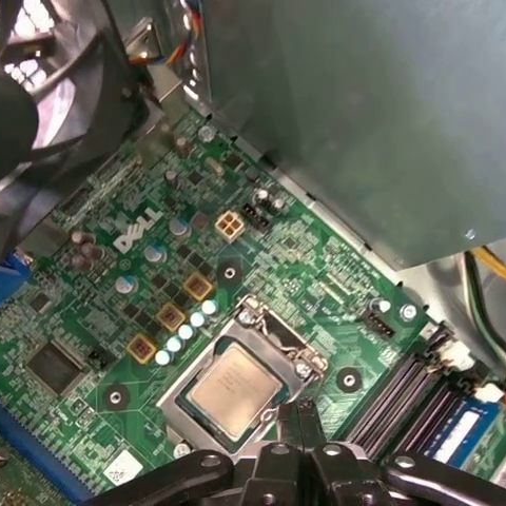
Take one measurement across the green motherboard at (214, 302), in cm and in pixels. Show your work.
Real span ~ 16.0 cm
Edge pixels: (67, 465), (303, 204)
Span in pixels = sqrt((303 - 67)**2 + (465 - 204)**2) = 352 px
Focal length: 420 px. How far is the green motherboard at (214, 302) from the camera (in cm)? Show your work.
Depth = focal length * real span / span in pixels = 420 * 16.0 / 352 = 19.1 cm
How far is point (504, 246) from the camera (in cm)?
22.5
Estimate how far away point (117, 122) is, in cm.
14.3
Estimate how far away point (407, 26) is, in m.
0.094
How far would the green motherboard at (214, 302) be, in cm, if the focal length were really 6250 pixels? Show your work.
Depth = focal length * real span / span in pixels = 6250 * 16.0 / 352 = 284.1 cm
